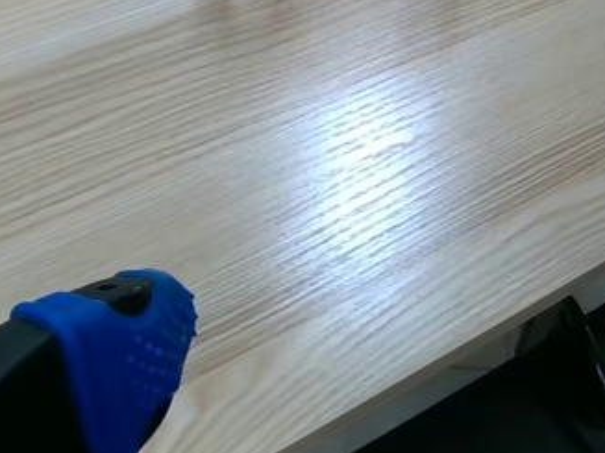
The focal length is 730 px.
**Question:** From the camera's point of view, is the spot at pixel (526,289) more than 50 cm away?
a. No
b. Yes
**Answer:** a

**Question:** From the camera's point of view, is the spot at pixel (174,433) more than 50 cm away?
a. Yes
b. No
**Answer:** b

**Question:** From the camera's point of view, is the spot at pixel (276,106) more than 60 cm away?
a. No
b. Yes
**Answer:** a

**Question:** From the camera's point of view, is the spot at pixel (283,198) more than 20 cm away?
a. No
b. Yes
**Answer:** b

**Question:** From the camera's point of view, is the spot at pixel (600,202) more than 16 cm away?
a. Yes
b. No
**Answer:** a

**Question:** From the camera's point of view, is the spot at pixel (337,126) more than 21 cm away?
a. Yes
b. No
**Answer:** a

